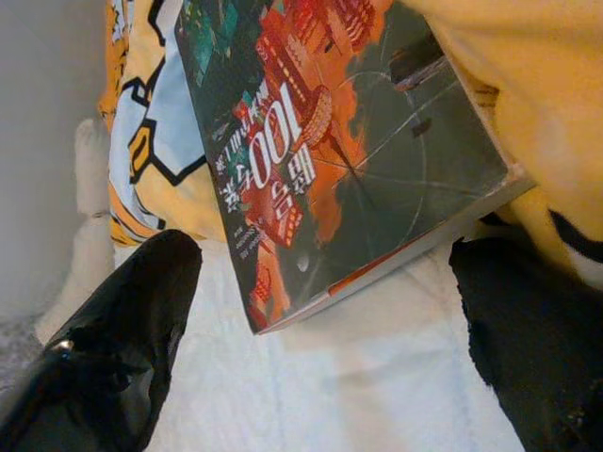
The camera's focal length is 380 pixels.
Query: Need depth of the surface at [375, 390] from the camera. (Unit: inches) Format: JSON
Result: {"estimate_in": 5.6}
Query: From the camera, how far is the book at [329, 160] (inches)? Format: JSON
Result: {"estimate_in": 4.3}
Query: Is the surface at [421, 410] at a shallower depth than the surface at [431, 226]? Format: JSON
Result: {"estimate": false}
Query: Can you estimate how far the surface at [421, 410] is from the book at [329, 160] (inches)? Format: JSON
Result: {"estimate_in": 3.4}
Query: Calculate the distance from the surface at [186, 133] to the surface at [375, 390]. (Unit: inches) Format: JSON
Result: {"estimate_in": 6.7}
